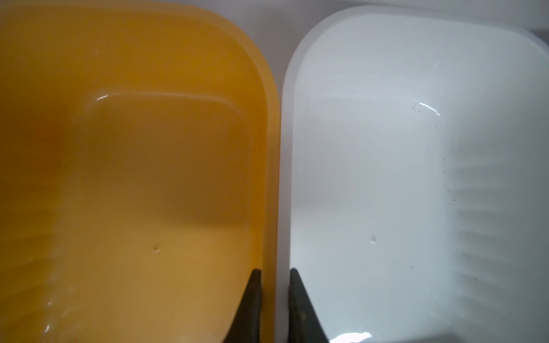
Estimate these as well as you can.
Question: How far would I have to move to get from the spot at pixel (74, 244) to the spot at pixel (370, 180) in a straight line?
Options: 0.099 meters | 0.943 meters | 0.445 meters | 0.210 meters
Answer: 0.210 meters

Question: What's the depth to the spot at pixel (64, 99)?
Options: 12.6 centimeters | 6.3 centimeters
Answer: 12.6 centimeters

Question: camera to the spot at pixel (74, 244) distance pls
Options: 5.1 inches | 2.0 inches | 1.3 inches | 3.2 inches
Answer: 5.1 inches

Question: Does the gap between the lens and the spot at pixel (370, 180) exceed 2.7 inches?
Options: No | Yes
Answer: Yes

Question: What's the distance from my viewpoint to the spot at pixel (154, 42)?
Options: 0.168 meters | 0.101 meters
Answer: 0.101 meters

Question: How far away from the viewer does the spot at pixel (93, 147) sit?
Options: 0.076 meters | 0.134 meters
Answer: 0.134 meters

